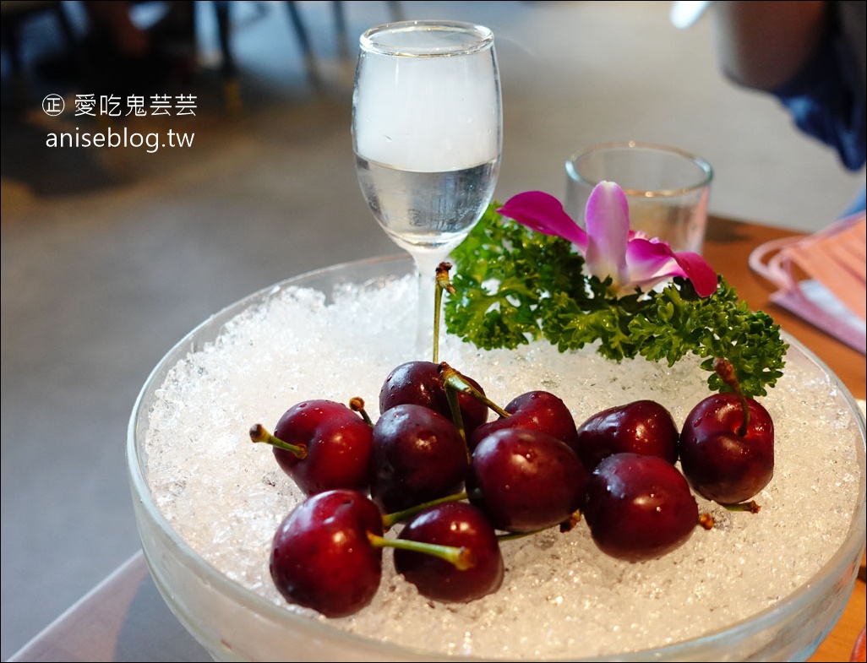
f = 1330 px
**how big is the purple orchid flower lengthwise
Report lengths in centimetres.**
6.3 centimetres

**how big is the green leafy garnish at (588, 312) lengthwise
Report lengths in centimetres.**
9.6 centimetres

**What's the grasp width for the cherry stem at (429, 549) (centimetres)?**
0.2 centimetres

